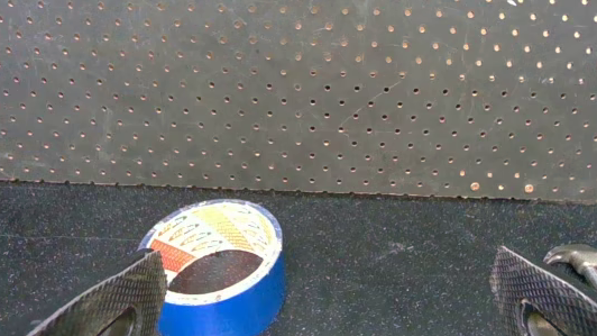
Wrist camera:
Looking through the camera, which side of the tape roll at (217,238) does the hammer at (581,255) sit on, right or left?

right

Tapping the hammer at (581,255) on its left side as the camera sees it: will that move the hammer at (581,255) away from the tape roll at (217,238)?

yes

